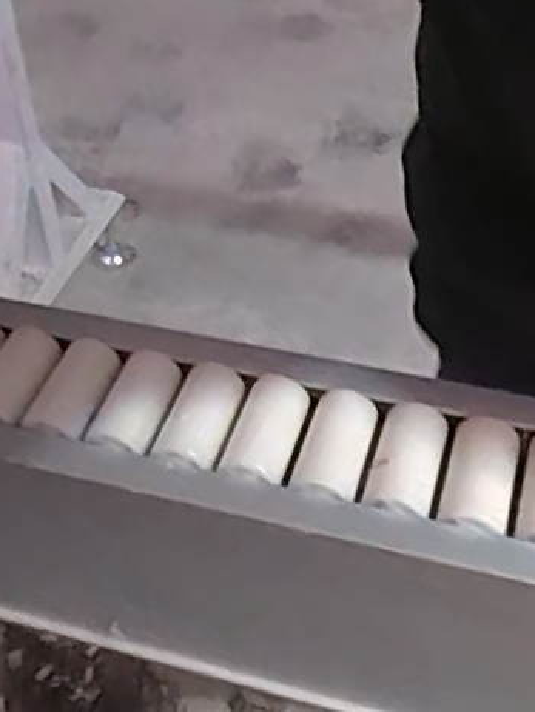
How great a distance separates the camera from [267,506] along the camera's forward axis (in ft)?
0.766

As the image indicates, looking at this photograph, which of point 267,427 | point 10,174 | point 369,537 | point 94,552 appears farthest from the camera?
point 10,174

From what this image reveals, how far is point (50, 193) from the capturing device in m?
1.553

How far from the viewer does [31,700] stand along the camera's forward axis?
1.165 m

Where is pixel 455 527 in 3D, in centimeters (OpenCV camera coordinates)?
(4.3, 3.9, 22.4)

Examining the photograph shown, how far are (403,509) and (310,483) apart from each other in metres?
0.023

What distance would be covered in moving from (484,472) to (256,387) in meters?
0.062

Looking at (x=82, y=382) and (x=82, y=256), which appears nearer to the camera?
(x=82, y=382)

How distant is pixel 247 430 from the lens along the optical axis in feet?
0.813

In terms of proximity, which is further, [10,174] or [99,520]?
[10,174]

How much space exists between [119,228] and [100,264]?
0.381 feet

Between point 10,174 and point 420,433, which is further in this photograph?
point 10,174

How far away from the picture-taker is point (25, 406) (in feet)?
0.843

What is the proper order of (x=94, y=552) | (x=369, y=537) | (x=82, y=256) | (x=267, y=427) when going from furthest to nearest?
(x=82, y=256), (x=94, y=552), (x=267, y=427), (x=369, y=537)

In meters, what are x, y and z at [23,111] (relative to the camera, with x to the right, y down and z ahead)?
(-0.359, -0.360, 1.445)

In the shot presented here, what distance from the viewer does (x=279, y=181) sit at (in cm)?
218.1

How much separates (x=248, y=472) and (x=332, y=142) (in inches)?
83.06

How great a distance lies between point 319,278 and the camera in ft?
6.486

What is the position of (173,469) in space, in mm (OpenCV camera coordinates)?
(-23, 28, 240)

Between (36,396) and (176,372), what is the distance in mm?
37

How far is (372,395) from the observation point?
0.253 m

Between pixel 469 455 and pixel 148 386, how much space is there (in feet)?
0.279

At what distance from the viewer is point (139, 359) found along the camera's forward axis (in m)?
0.265
